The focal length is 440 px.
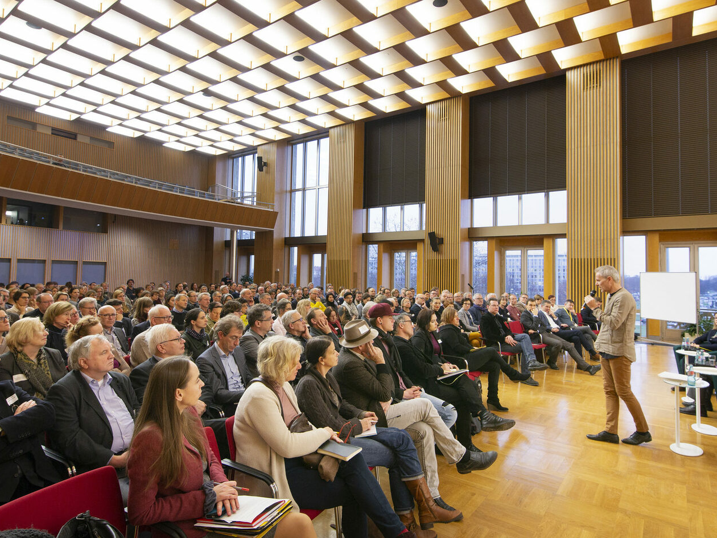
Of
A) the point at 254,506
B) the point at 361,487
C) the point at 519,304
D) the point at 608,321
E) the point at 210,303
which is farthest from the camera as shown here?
the point at 519,304

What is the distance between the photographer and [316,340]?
250 centimetres

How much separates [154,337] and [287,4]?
778 centimetres

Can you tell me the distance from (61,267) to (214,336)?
12204mm

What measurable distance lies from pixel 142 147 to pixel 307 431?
52.9 feet

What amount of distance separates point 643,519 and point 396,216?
11158 millimetres

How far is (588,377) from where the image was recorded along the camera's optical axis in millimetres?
6445

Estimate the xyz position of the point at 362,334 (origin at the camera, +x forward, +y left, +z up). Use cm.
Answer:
(293, -3, -44)

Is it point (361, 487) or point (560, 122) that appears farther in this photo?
point (560, 122)

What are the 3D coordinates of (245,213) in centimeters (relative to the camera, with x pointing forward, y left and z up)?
(1458, 378, 184)

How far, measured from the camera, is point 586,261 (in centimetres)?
985

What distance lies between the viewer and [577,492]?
2.98 m

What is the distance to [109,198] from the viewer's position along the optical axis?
11.6 metres

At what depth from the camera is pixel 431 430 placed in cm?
290

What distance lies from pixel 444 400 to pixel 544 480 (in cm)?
91

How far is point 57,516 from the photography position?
4.74ft

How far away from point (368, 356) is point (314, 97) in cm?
1036

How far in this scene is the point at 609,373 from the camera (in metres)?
3.99

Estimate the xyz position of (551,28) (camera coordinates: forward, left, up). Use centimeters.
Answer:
(875, -382, 476)

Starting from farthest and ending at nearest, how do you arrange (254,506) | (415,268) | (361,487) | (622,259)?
(415,268), (622,259), (361,487), (254,506)

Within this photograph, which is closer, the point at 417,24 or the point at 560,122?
the point at 417,24

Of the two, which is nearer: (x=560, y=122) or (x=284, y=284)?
(x=560, y=122)

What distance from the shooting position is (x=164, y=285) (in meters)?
12.0
